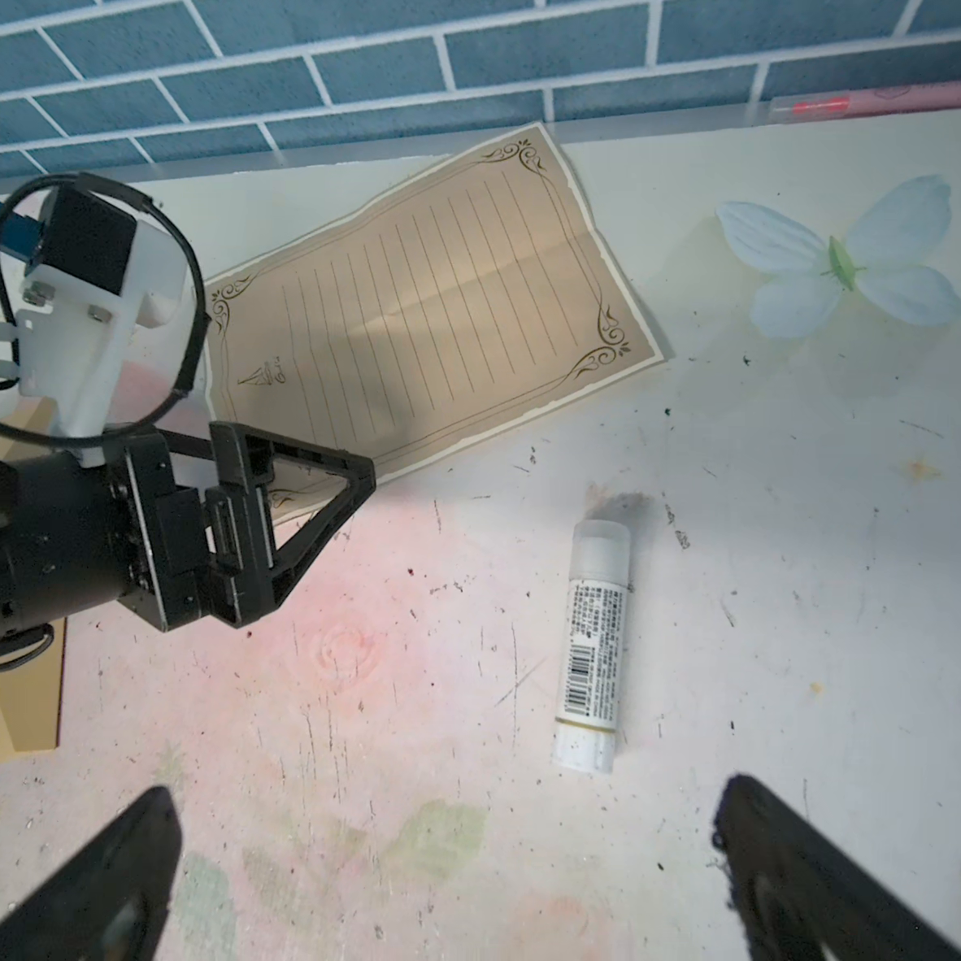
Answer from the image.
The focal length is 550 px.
> If I stand where the camera is, which way do I move my hand to go from the letter at x=433, y=323 to the white glue stick at x=593, y=653, left or right?
right
> In this frame rotated by 180 degrees, is the letter at x=433, y=323 to the right or left of the pink pen at x=898, y=100?
right
> To crop this photo so the white glue stick at x=593, y=653 is cut out but the pink pen at x=898, y=100 stays in, which side should be trimmed: left or right?
left
